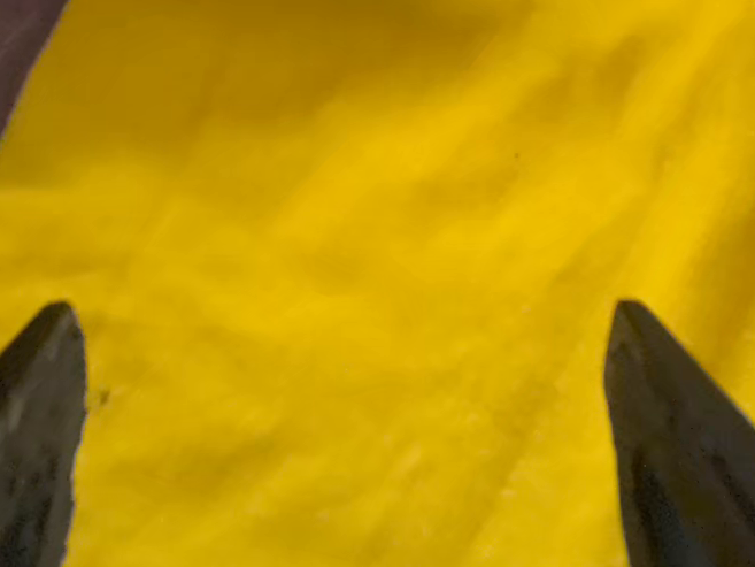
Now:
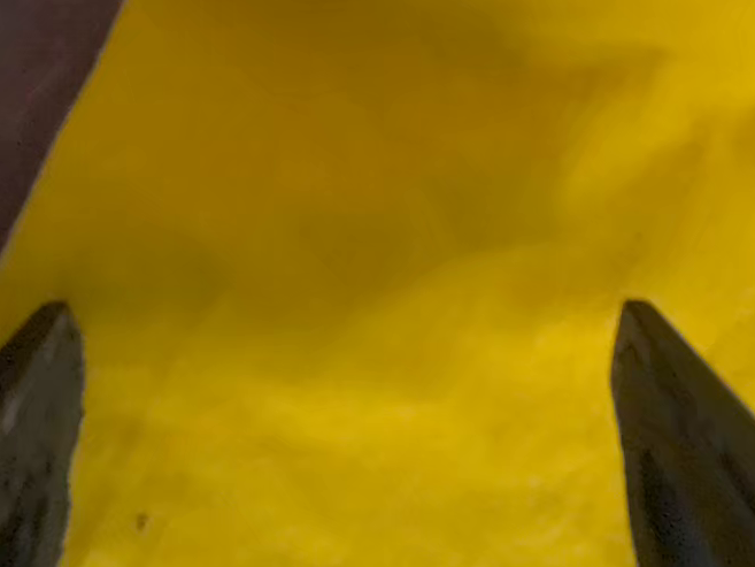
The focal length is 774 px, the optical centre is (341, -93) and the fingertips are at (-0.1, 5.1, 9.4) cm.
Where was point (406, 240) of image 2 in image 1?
[321, 161]
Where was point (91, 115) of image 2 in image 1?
[57, 59]
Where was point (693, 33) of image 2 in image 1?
out of view
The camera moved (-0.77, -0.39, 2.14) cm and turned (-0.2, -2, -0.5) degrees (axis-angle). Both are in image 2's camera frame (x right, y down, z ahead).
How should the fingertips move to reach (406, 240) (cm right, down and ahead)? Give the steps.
Match in image 1: (321, 161)
Lens distortion: small
Without the rotation = (321, 161) rotated by (0.2, 2, 0.5) degrees = (346, 158)
Shift in y = 158 − 240 = -82 px
Pixels from centre = 158 − (-93) = 251 px
Depth = (focal length × move down − pixels from centre × move ahead) ÷ shift = (774 × (-0.39) − 251 × 2.14) ÷ (-82) = (-301.86 − 537.14) ÷ (-82) = -839 ÷ (-82) = 10.2 cm
Right of the camera ≈ 0.9 cm
Down from the camera ≈ 4.1 cm
From the fingertips = (right, down, depth) − fingertips = (0.9, 4.1, 10.2) − (-0.1, 5.1, 9.4) = (1.0, -1.0, 0.8) cm
Would the fingertips close on that exact spot? maybe
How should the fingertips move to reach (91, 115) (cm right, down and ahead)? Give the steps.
Match in image 1: (57, 59)
Lens distortion: small
Without the rotation = (57, 59) rotated by (0.2, 2, 0.5) degrees = (86, 52)
Shift in y = 52 − 115 = -63 px
Pixels from centre = 52 − (-93) = 145 px
Depth = (focal length × move down − pixels from centre × move ahead) ÷ shift = (774 × (-0.39) − 145 × 2.14) ÷ (-63) = (-301.86 − 310.3) ÷ (-63) = -612.16 ÷ (-63) = 9.7 cm
Right of the camera ≈ -3.1 cm
Down from the camera ≈ 2.4 cm
From the fingertips = (right, down, depth) − fingertips = (-3.1, 2.4, 9.7) − (-0.1, 5.1, 9.4) = (-3.0, -2.7, 0.3) cm
Would the fingertips close on that exact spot? no
